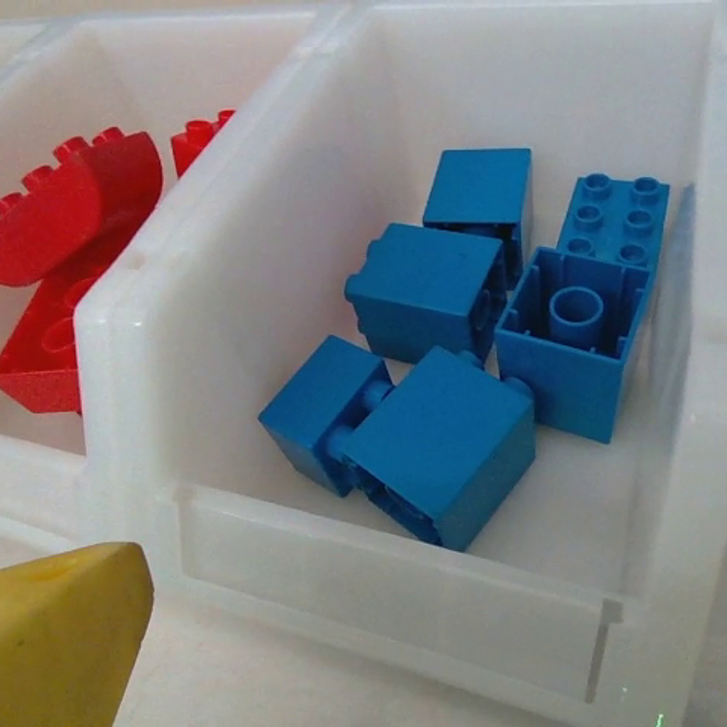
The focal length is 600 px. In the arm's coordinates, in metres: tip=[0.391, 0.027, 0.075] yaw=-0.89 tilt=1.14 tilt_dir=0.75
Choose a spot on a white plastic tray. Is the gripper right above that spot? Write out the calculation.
White plastic tray: at (568, 617)
Going straight down, the gripper lands at: (460, 612)
Error right in the picture ≈ 0.020 m
Error up in the picture ≈ -0.002 m
Picture right, in the arm's axes = (cos(yaw), sin(yaw)) = (cos(-0.89), sin(-0.89)) = (0.629, -0.777)
Picture up, in the arm's axes = (-sin(yaw), cos(yaw)) = (0.777, 0.629)
Move = error right × picture right + error up × picture up = 0.020 × (0.629, -0.777) + (-0.002) × (0.777, 0.629) = (0.011, -0.017) m
Goal = tip + move = (0.391, 0.027) + (0.011, -0.017) = (0.402, 0.010) m
Distance to move = √(0.011² + (-0.017)²) = 0.02025 m
Lined up (within 0.02 m)? 0.02025 ≥ 0.02, so no
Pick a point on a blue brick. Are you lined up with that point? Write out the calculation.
Blue brick: at (343, 382)
Going straight down, the gripper lands at: (460, 612)
Error right in the picture ≈ -0.031 m
Error up in the picture ≈ 0.061 m
Picture right, in the arm's axes = (cos(yaw), sin(yaw)) = (cos(-0.89), sin(-0.89)) = (0.629, -0.777)
Picture up, in the arm's axes = (-sin(yaw), cos(yaw)) = (0.777, 0.629)
Move = error right × picture right + error up × picture up = -0.031 × (0.629, -0.777) + 0.061 × (0.777, 0.629) = (0.028, 0.062) m
Goal = tip + move = (0.391, 0.027) + (0.028, 0.062) = (0.419, 0.089) m
Distance to move = √(0.028² + 0.062²) = 0.068 m
Lined up (within 0.02 m)? 0.068 ≥ 0.02, so no
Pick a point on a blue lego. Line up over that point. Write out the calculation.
Blue lego: at (480, 185)
Going straight down, the gripper lands at: (460, 612)
Error right in the picture ≈ 0.009 m
Error up in the picture ≈ 0.137 m
Picture right, in the arm's axes = (cos(yaw), sin(yaw)) = (cos(-0.89), sin(-0.89)) = (0.629, -0.777)
Picture up, in the arm's axes = (-sin(yaw), cos(yaw)) = (0.777, 0.629)
Move = error right × picture right + error up × picture up = 0.009 × (0.629, -0.777) + 0.137 × (0.777, 0.629) = (0.112, 0.079) m
Goal = tip + move = (0.391, 0.027) + (0.112, 0.079) = (0.503, 0.106) m
Distance to move = √(0.112² + 0.079²) = 0.137 m
Lined up to begin with (within 0.02 m)? 0.137 ≥ 0.02, so no
